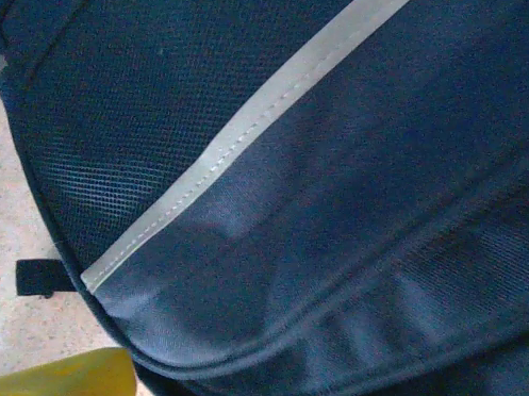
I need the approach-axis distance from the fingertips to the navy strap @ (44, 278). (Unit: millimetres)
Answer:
Estimated 183 millimetres.
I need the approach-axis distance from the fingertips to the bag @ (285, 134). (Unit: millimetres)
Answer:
Estimated 66 millimetres.
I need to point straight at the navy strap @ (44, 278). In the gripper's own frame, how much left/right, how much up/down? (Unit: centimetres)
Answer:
You'd move 21.2 centimetres to the left and 10.5 centimetres down.
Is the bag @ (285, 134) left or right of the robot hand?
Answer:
That's left.
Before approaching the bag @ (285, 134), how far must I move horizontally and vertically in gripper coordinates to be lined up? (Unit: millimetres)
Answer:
Aligning the claw with the bag @ (285, 134) in the end effector's frame takes 16 millimetres to the left and 35 millimetres up.
